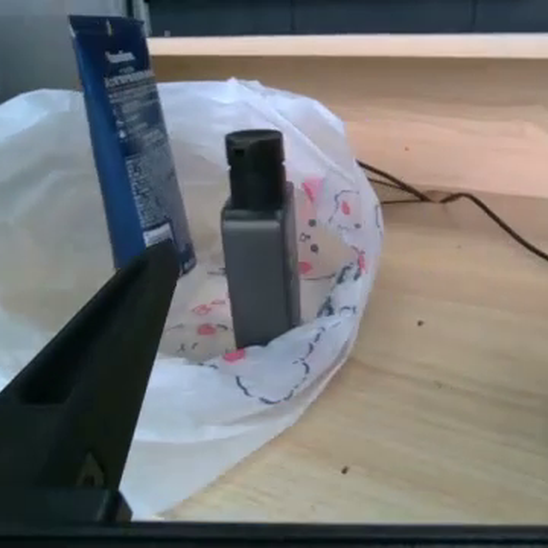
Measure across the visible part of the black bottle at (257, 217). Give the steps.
Physical size ≈ 12.0 cm
Endpoints: (251, 129), (266, 342)
Size in pixels = √((266 - 251)² + (342 - 129)²) = 214 px
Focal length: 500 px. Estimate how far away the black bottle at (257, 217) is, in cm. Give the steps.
Depth = focal length · physical size / size in pixels = 500 · 12.0 / 214 = 28.0 cm
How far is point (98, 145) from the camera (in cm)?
29.7
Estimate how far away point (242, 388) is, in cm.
26.5
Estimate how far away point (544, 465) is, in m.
0.247
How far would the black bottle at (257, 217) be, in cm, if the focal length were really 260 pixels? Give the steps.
Depth = focal length · physical size / size in pixels = 260 · 12.0 / 214 = 14.6 cm
